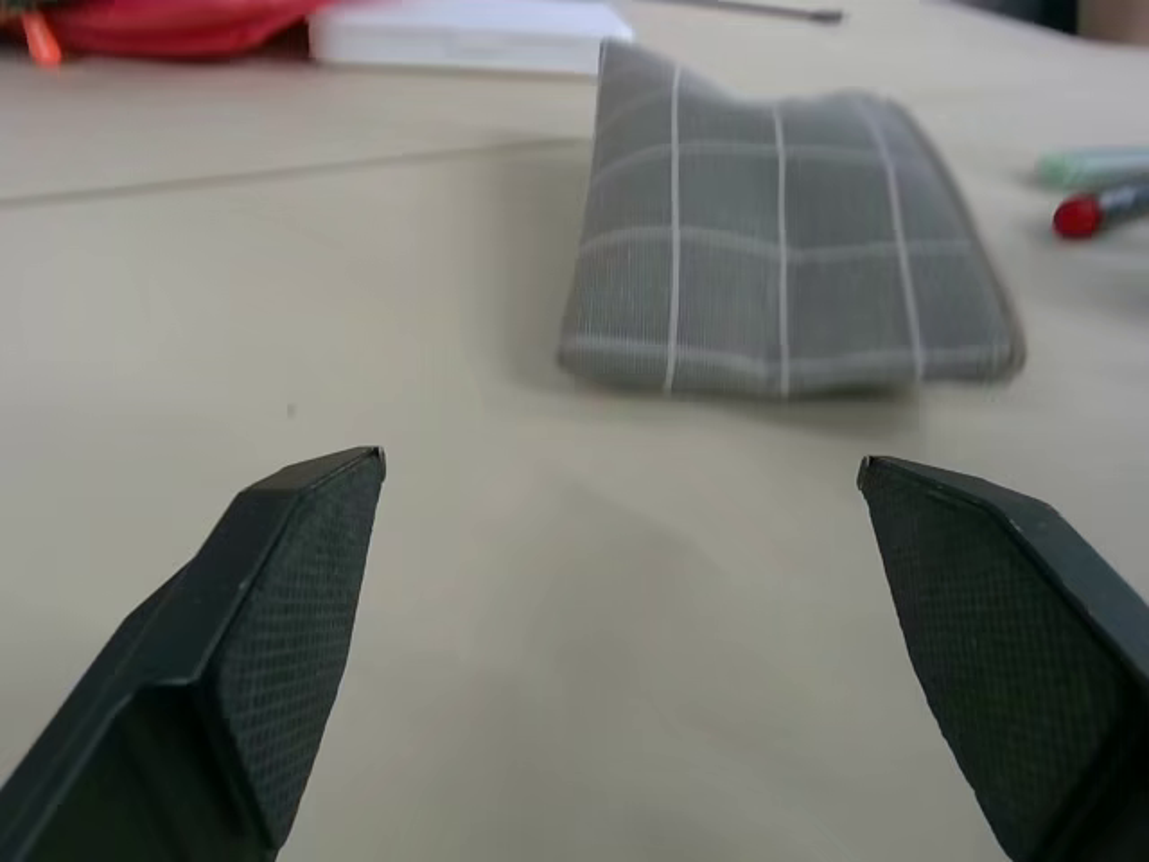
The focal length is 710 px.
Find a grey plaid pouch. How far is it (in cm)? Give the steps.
Position in the image: (780, 250)
Opposite edges: (587, 209), (992, 268)
Size in the image = √((992 - 587)² + (268 - 209)²) = 409 px
Physical size ≈ 11.3 cm
Distance from the camera = focal length × physical size / size in the image = 710 × 11.3 / 409 = 19.6 cm
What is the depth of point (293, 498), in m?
0.073
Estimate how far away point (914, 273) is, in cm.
18.8
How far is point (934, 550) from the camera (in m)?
0.081
